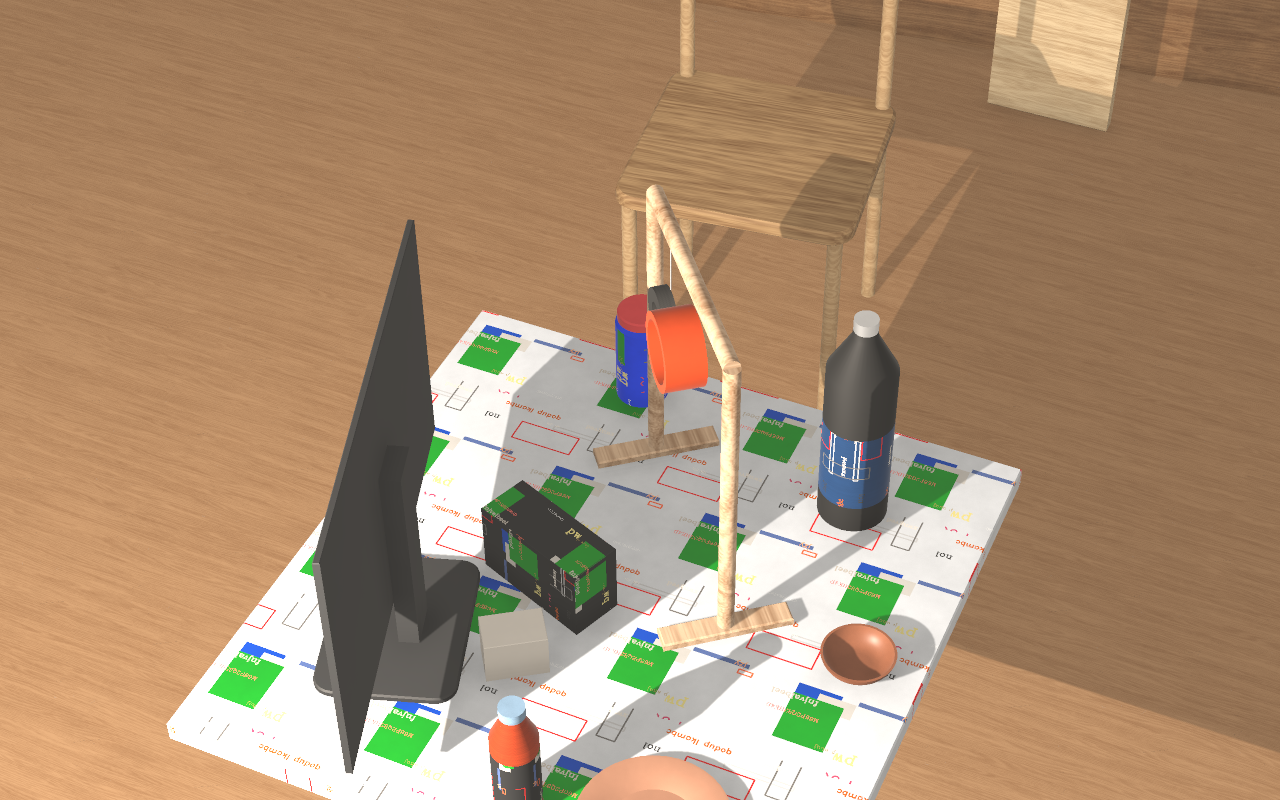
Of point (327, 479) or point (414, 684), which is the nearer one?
point (414, 684)

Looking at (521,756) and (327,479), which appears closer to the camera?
(521,756)

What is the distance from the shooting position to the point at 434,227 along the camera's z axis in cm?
467.0

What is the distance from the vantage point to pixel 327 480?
4.132m

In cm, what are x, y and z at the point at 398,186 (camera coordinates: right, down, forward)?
(-51.5, -45.5, 477.3)

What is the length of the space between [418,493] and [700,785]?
1.700ft

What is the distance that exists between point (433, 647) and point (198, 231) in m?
2.242

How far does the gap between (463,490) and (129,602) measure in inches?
51.13

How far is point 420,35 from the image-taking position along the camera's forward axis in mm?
5187

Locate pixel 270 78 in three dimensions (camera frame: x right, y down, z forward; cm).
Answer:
(-83.6, -72.7, 506.7)

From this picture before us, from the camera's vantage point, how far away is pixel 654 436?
2.850 m

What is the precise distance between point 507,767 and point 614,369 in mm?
749

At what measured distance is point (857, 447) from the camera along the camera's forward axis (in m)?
2.674

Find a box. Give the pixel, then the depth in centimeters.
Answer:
[550,556], 261.2 centimeters

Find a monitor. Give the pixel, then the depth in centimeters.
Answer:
(374, 540), 245.9 centimeters

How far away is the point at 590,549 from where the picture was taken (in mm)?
2619

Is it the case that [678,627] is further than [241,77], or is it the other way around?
[241,77]

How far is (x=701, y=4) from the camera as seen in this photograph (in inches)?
207.47

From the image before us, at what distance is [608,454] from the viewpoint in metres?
2.859
